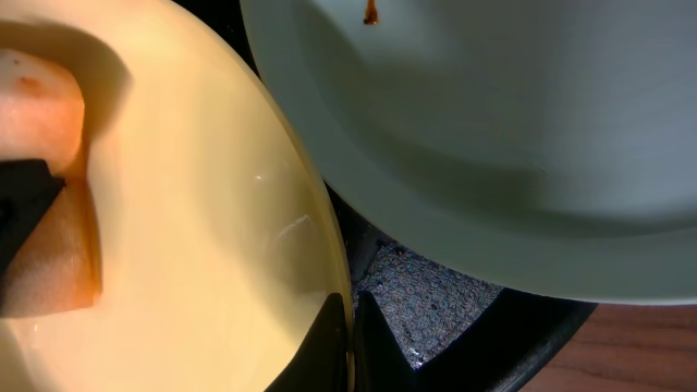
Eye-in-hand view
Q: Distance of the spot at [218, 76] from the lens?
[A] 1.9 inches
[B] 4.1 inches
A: [B] 4.1 inches
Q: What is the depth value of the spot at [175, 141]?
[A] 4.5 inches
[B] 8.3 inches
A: [A] 4.5 inches
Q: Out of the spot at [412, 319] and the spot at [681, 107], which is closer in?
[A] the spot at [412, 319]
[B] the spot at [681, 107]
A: [B] the spot at [681, 107]
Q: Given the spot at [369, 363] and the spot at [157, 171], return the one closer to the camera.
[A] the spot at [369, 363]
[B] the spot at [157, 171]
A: [A] the spot at [369, 363]
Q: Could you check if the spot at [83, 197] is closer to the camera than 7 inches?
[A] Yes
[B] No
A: [A] Yes
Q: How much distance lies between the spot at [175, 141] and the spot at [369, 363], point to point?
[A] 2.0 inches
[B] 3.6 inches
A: [B] 3.6 inches
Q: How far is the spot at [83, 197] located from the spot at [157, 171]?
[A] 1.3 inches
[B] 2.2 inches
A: [A] 1.3 inches
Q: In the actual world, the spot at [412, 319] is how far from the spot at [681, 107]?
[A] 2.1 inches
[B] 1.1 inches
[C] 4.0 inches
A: [C] 4.0 inches
